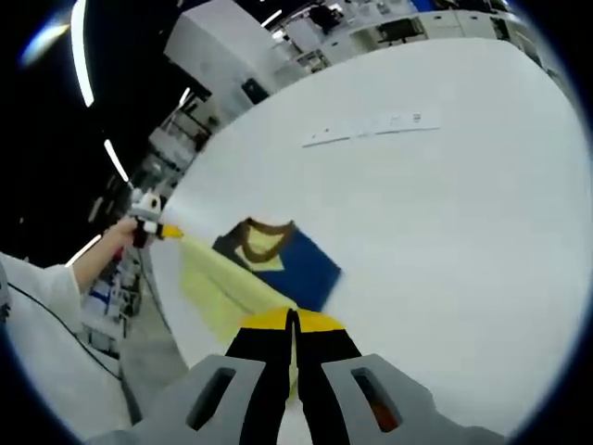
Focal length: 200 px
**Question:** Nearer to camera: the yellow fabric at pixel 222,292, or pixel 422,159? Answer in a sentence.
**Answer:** Between the yellow fabric at pixel 222,292 and pixel 422,159, the one more in the foreground is pixel 422,159.

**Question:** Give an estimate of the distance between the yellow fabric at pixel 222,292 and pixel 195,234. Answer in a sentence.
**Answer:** As the crow flies, the yellow fabric at pixel 222,292 to pixel 195,234 is 35.3 cm.

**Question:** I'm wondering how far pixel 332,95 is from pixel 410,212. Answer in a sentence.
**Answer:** The direct distance between pixel 410,212 and pixel 332,95 works out to 47.7 cm.

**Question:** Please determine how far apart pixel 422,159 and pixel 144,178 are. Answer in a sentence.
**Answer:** The distance separating pixel 422,159 and pixel 144,178 is roughly 691.3 cm.

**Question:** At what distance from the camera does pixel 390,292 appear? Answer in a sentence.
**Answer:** The distance from the camera to pixel 390,292 is 17.4 cm.

